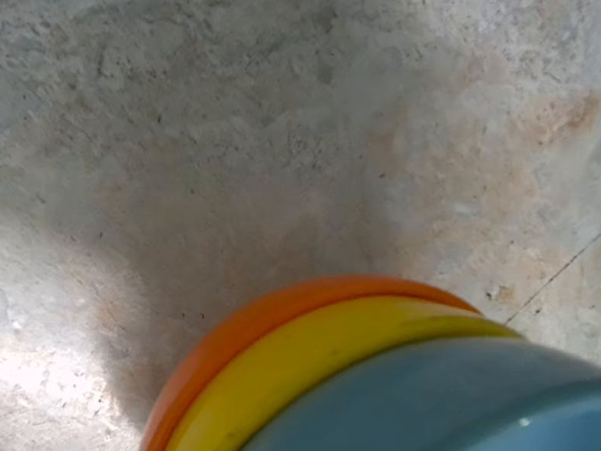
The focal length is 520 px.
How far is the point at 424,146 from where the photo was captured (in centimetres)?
18.9

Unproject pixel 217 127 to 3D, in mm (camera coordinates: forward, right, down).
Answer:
(156, -26, -26)

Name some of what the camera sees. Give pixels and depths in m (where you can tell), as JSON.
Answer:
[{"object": "yellow bowl", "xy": [229, 428], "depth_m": 0.093}, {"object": "orange bowl", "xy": [205, 365]}]

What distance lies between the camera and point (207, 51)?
151mm

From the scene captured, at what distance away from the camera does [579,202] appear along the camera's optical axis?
0.737 feet

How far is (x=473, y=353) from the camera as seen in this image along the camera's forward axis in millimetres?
94

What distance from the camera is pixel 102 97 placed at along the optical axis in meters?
0.140

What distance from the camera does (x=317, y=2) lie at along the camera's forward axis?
6.41 inches

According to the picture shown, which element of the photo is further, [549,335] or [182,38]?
[549,335]

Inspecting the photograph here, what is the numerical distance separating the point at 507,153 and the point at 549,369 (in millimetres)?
125

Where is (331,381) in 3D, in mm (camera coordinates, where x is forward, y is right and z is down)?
(92, 5, 26)

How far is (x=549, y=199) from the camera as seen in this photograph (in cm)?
21.8

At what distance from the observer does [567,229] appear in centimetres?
22.6

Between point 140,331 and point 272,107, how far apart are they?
75 mm

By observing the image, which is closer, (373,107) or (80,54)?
(80,54)

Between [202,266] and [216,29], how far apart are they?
6.3 cm

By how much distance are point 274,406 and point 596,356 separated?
20.8 centimetres

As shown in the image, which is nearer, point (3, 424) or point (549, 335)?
point (3, 424)
